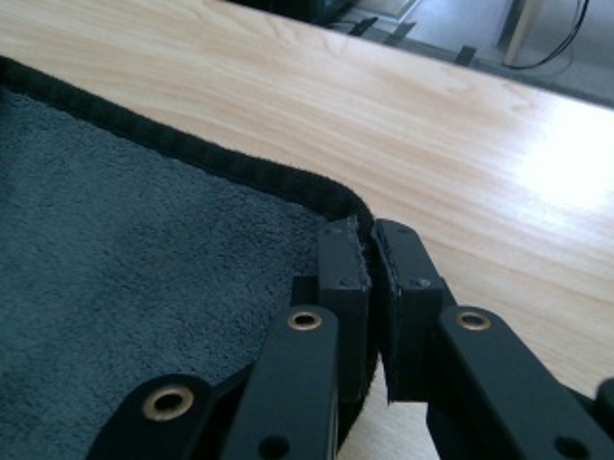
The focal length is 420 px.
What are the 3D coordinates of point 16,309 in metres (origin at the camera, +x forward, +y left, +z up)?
(0.115, 0.077, -0.021)

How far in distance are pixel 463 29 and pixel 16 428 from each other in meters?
1.729

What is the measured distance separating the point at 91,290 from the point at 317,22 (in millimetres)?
1466

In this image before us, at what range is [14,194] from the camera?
0.452 ft

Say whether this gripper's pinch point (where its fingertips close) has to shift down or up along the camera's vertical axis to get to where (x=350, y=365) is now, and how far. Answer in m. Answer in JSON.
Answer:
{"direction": "down", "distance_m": 0.019}

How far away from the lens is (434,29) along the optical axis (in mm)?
1510

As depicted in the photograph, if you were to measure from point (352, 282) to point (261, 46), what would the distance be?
0.835 feet

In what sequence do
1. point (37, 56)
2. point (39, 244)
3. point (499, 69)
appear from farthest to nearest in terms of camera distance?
1. point (499, 69)
2. point (37, 56)
3. point (39, 244)

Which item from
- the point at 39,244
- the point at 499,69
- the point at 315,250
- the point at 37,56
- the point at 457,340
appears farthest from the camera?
the point at 499,69

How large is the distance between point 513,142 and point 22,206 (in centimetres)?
22.3

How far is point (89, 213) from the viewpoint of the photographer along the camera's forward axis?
0.410 feet

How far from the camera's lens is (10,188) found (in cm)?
13.9

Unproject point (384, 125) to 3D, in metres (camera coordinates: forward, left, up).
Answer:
(0.235, -0.044, 0.059)

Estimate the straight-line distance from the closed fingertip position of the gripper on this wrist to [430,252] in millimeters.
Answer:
83

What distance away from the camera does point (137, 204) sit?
0.398 ft

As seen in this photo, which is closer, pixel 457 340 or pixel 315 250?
pixel 457 340

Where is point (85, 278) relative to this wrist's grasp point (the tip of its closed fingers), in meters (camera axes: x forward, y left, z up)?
(0.002, 0.074, -0.007)

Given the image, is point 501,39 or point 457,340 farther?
point 501,39

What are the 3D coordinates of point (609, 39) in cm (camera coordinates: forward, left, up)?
(126.8, -96.4, 61.0)

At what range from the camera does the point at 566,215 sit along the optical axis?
19.1 centimetres

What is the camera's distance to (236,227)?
0.356ft

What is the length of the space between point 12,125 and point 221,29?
0.198 meters

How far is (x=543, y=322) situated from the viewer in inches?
6.35

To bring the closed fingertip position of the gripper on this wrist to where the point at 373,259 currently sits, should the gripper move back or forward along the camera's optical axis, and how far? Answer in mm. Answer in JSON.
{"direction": "back", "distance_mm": 19}

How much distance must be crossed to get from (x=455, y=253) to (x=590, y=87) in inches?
56.93

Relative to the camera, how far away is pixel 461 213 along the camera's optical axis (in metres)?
0.195

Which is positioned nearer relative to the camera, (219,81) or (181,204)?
(181,204)
